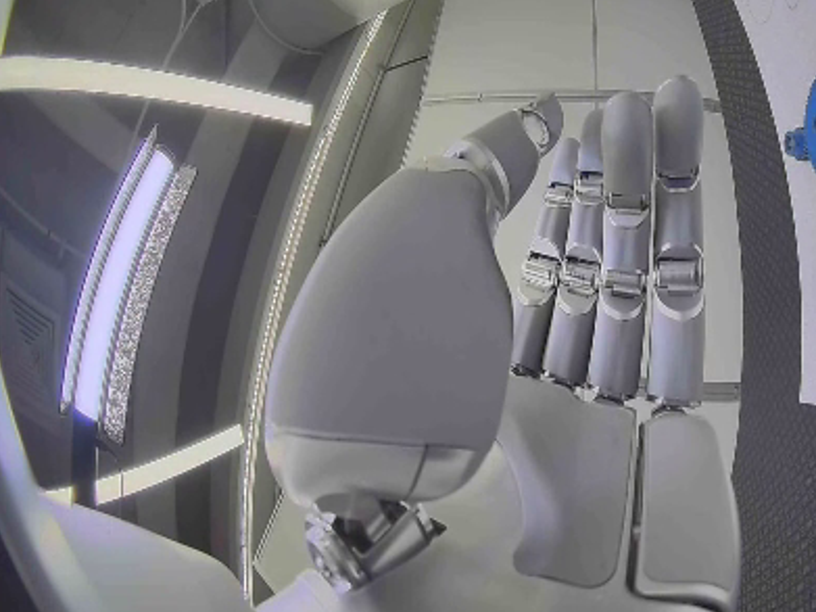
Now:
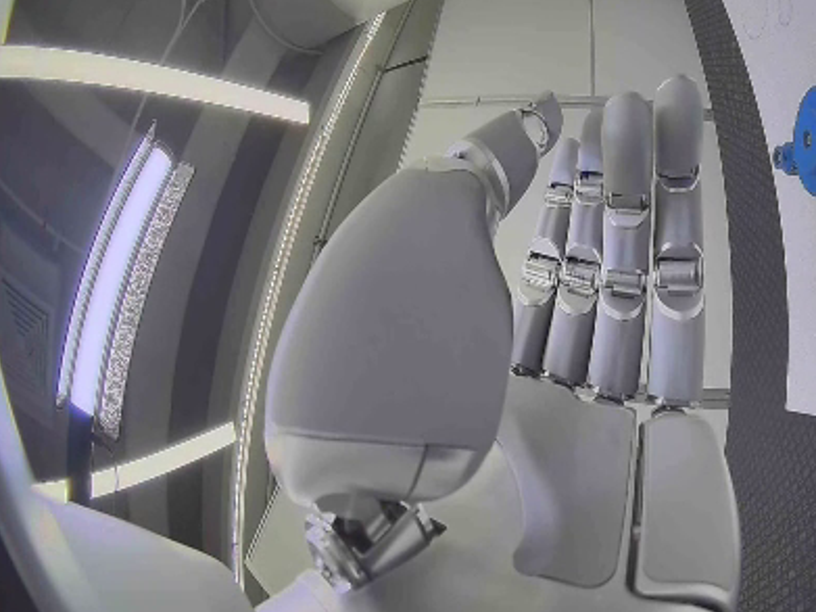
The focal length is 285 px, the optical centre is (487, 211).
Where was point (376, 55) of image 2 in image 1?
[378, 54]
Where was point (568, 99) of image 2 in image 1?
[571, 92]
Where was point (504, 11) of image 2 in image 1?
[505, 6]
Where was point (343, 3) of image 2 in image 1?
[343, 3]
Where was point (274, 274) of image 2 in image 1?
[279, 277]
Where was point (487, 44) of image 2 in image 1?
[489, 40]
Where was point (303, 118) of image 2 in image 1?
[306, 119]
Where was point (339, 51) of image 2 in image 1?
[340, 51]
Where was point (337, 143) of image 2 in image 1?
[340, 143]
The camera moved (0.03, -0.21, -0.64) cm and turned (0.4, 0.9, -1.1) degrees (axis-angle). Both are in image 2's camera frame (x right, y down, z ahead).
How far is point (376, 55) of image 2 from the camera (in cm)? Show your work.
Match in image 1: (378, 54)
Lens distortion: too large to triangulate
Depth ≈ 148.8 cm
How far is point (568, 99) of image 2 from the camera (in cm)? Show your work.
Match in image 1: (571, 92)
Lens distortion: too large to triangulate
Depth ≈ 94.3 cm
